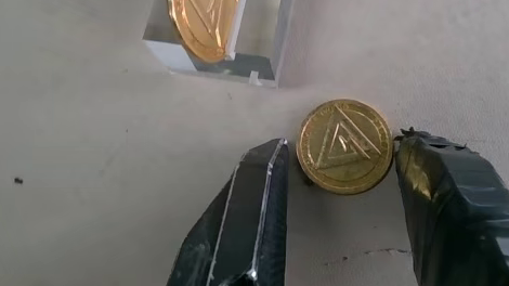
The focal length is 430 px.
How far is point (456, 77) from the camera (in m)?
0.107
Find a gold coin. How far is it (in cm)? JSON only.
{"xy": [344, 147], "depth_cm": 9.7}
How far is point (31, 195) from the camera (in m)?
0.105
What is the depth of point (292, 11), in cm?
11.5
